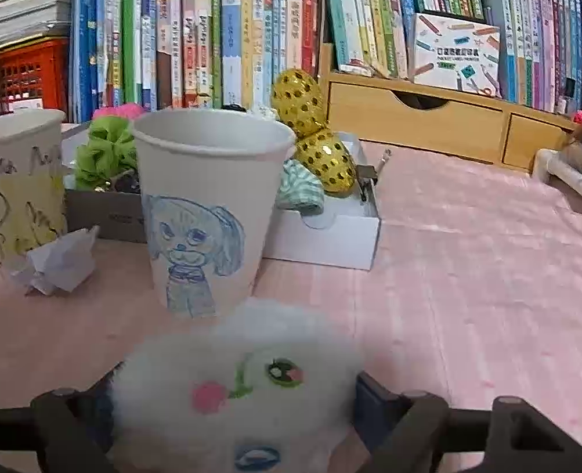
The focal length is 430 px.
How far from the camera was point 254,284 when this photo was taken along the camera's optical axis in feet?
0.774

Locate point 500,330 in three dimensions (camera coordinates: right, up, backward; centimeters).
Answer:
(11.6, -4.9, -21.3)

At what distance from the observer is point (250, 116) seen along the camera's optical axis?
0.711ft

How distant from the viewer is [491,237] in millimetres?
314

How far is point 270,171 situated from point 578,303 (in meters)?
0.223

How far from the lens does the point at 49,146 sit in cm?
19.3

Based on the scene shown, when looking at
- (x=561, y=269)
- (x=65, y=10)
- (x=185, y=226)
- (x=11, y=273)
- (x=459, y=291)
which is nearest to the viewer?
(x=185, y=226)

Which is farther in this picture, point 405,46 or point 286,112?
point 405,46

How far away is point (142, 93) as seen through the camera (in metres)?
0.577

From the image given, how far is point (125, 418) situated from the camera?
10.1cm

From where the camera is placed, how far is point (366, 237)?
0.817ft

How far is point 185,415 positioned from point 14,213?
0.519 feet

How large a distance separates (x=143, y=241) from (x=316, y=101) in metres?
0.160

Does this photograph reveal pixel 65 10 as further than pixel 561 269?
Yes

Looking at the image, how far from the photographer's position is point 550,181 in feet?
1.559

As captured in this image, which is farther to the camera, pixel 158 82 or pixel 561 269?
pixel 158 82

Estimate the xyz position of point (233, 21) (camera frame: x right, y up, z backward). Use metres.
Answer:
(-0.072, 0.301, -0.549)

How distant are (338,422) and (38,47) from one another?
614 millimetres

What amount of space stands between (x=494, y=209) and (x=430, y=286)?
0.170 meters

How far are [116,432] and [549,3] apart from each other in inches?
25.94

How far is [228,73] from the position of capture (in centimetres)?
58.1

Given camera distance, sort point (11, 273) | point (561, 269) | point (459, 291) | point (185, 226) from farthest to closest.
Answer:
1. point (561, 269)
2. point (459, 291)
3. point (11, 273)
4. point (185, 226)

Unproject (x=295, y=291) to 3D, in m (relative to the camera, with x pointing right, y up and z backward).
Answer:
(0.003, -0.030, -0.233)
